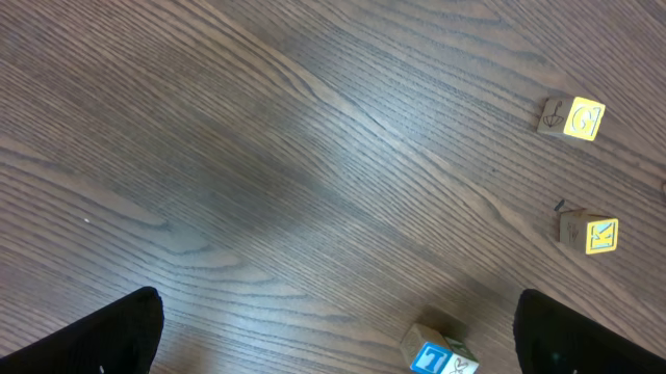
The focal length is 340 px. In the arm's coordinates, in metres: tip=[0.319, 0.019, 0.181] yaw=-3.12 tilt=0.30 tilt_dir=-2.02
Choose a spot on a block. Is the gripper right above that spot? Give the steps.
Block: pixel (572, 114)
Going straight down, the gripper lands at: (302, 185)
Offset right in the picture ≈ 0.214 m
Offset up in the picture ≈ 0.059 m
Picture right, in the arm's axes = (cos(yaw), sin(yaw)) = (cos(-3.12), sin(-3.12)) = (-1.000, -0.022)
Picture up, in the arm's axes = (-sin(yaw), cos(yaw)) = (0.022, -1.000)
Move = offset right × picture right + offset up × picture up = 0.214 × (-1.000, -0.022) + 0.059 × (0.022, -1.000) = (-0.213, -0.064) m
Target = tip + move = (0.319, 0.019) + (-0.213, -0.064) = (0.106, -0.045) m
Distance to move = √((-0.213)² + (-0.064)²) = 0.222 m
Lined up (within 0.02 m)? 0.222 ≥ 0.02, so no
